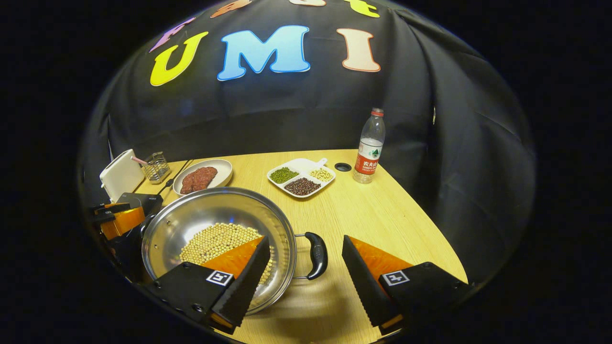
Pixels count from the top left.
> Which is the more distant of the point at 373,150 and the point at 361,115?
Between the point at 373,150 and the point at 361,115, the one lying at greater depth is the point at 361,115.
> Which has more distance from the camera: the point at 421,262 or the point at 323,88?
Depth comparison of the point at 323,88 and the point at 421,262: the farther is the point at 323,88.
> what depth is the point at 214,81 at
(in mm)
Judging by eye, the point at 214,81 is 404 mm from the camera.
